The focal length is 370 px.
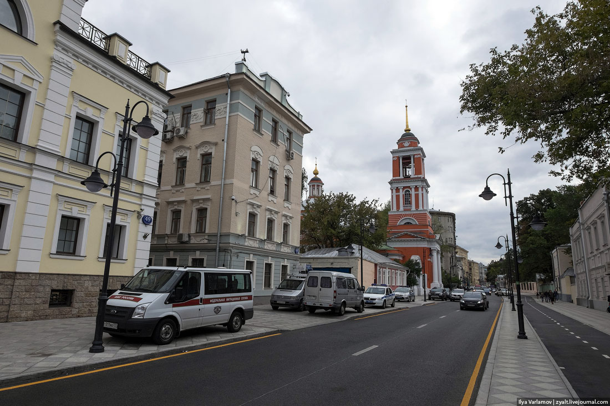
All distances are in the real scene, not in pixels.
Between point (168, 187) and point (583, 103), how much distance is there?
77.3 ft

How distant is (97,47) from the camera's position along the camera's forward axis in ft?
49.1

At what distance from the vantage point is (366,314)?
70.4 feet

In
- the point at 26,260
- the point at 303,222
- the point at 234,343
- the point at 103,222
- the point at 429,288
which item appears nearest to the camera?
the point at 234,343

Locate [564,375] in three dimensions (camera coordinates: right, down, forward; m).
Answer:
(5.23, 3.48, 7.38)

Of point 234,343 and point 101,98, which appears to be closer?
point 234,343

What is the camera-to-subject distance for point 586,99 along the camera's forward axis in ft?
31.7

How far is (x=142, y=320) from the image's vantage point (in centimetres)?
892

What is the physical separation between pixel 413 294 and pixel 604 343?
31.1 metres

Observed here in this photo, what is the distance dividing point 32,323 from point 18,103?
296 inches

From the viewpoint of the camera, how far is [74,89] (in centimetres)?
1449

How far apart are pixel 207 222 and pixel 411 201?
186ft

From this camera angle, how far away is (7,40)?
12.3 meters

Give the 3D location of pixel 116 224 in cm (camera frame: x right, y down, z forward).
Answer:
(-846, 94, 1642)

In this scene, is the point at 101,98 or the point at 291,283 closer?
the point at 101,98

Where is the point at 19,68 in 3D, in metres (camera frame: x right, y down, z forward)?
(-9.77, -4.61, 12.53)

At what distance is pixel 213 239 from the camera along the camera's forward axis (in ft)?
76.0

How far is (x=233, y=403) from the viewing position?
5332mm

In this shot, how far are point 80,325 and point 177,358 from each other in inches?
226

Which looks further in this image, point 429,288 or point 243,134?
point 429,288

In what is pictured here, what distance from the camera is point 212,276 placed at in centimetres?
1132

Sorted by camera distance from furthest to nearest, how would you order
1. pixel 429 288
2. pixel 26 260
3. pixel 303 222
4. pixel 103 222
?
pixel 429 288, pixel 303 222, pixel 103 222, pixel 26 260

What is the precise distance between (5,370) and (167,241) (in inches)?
747
